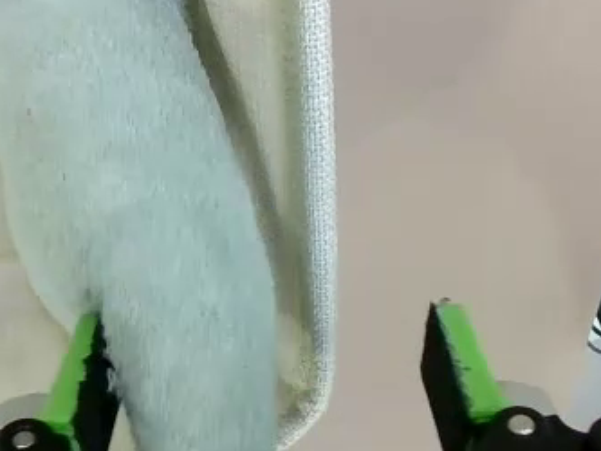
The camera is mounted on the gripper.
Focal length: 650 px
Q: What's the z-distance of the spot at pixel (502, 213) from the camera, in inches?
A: Depth: 15 in.
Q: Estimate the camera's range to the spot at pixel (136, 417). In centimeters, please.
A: Its depth is about 13 cm.
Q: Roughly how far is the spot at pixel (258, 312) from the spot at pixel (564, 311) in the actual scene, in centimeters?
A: I get 37 cm.
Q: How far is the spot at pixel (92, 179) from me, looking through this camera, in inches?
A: That's 6 in.
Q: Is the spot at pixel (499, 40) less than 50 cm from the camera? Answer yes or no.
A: yes
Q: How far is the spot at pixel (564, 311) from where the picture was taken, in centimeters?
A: It's roughly 45 cm from the lens.
